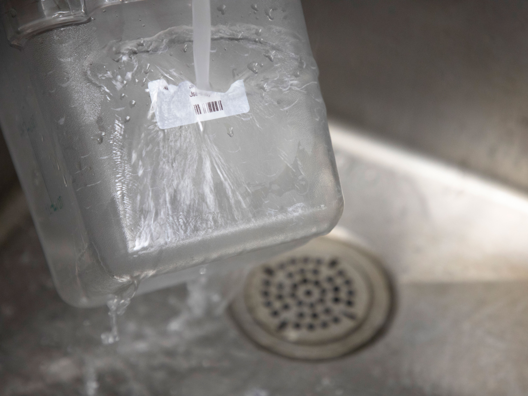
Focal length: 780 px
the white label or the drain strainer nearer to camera the white label
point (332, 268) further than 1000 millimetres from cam no
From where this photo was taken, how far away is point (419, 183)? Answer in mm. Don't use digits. six hundred forty-nine millimetres
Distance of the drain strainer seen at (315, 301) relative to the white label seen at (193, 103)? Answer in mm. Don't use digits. two hundred fifty millimetres
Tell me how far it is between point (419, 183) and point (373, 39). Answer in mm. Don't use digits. one hundred thirty-two millimetres
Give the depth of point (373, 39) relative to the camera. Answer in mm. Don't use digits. five hundred eighty-nine millimetres
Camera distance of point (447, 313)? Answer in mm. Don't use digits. five hundred seventy-two millimetres
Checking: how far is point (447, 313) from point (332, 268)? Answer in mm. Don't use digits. ninety-two millimetres
